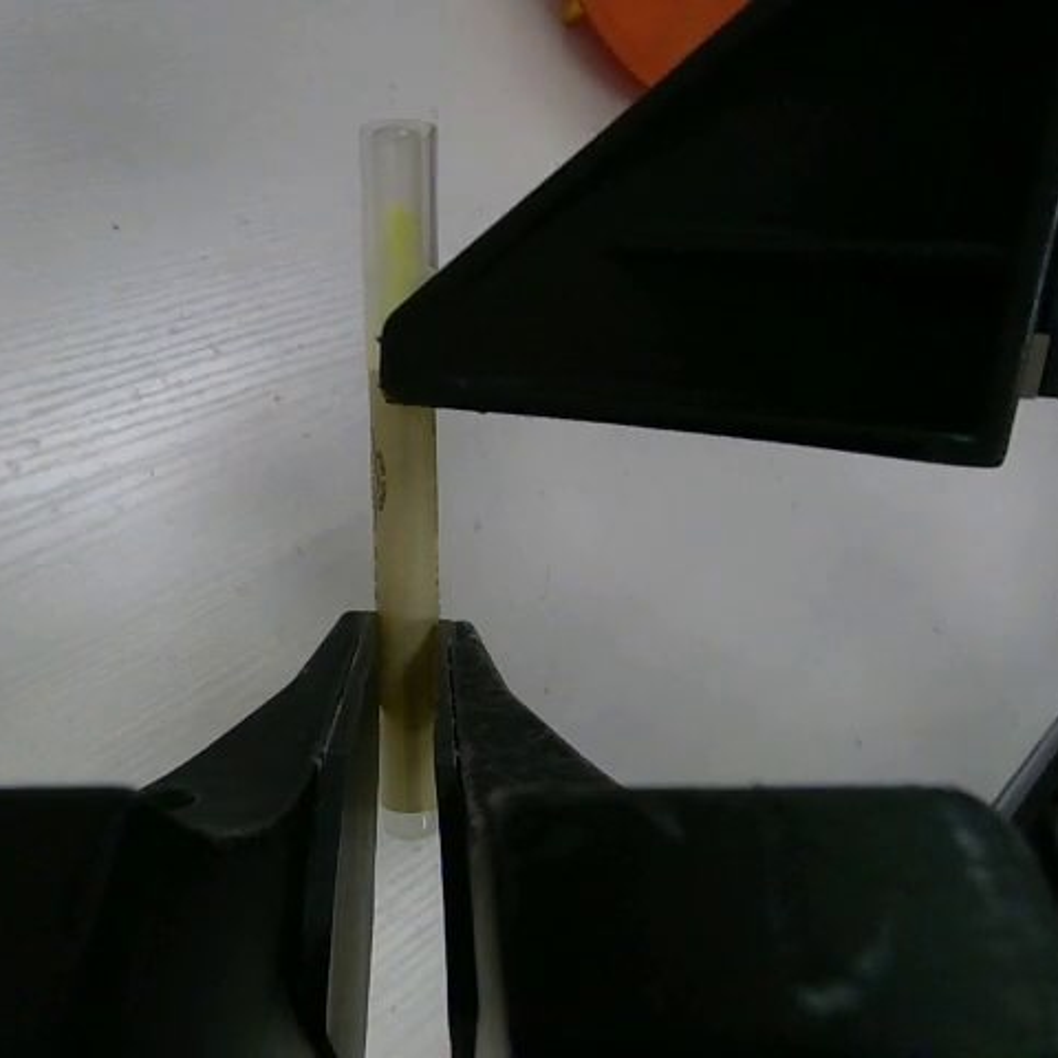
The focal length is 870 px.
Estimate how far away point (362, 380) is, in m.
0.301
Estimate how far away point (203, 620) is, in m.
0.257
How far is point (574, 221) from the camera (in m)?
0.115
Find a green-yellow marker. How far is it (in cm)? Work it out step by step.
Position in the image: (402, 441)
Edges: (371, 479), (435, 479)
Apparent size = 435 − 371 = 64 px
Physical size ≈ 1.1 cm
Depth = focal length × physical size / apparent size = 870 × 1.1 / 64 = 15.0 cm
